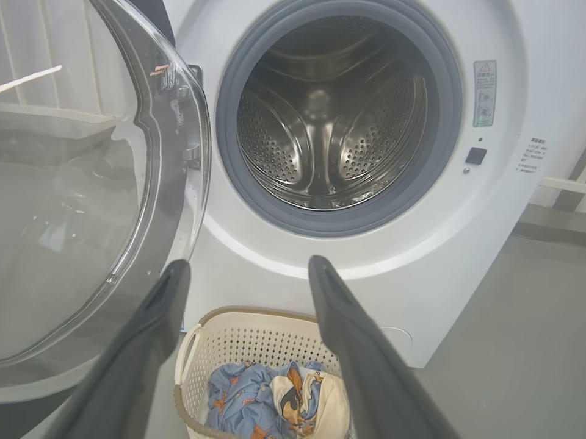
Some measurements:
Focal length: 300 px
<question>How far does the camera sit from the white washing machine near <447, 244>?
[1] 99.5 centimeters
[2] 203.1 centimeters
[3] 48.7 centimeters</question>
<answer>[3] 48.7 centimeters</answer>
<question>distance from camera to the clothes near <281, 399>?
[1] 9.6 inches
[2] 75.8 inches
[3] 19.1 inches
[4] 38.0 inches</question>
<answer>[3] 19.1 inches</answer>
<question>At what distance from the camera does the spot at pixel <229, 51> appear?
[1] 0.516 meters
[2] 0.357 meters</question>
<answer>[2] 0.357 meters</answer>
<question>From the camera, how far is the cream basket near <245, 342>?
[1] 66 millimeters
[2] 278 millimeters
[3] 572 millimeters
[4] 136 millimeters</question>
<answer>[3] 572 millimeters</answer>
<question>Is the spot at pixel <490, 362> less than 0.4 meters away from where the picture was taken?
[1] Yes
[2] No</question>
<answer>[2] No</answer>
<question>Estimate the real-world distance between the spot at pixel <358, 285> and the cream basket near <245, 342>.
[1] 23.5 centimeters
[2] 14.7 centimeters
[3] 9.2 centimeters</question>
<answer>[1] 23.5 centimeters</answer>
